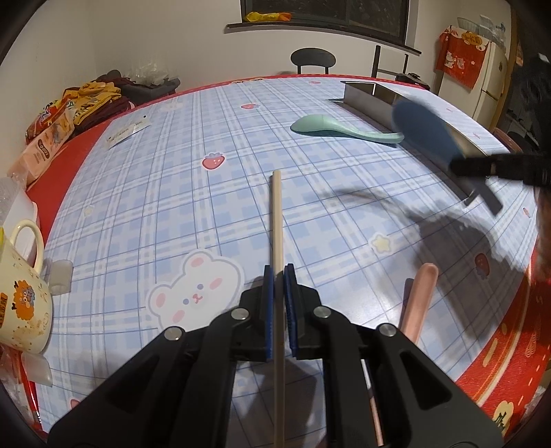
<question>Camera-to-spot at 194,141 range?
1. 12.4 cm
2. 46.8 cm
3. 24.1 cm</question>
<answer>3. 24.1 cm</answer>
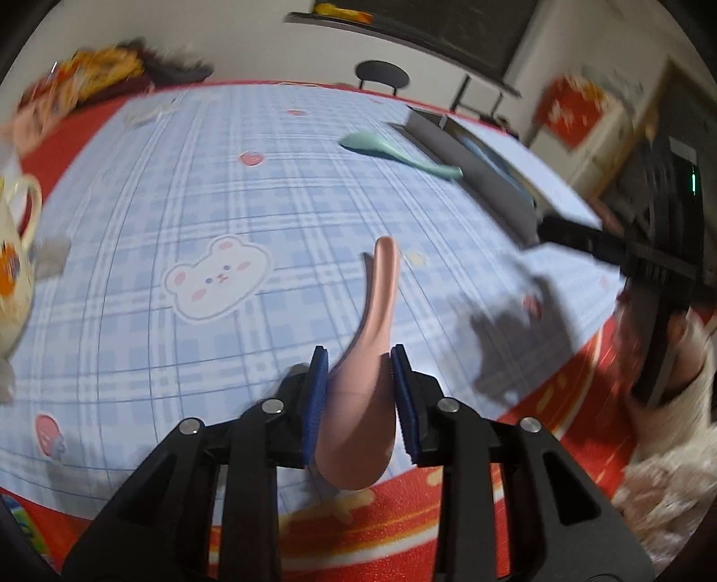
<question>Camera-to-spot at 481,413 range?
1. 14.0 cm
2. 9.9 cm
3. 7.1 cm</question>
<answer>1. 14.0 cm</answer>
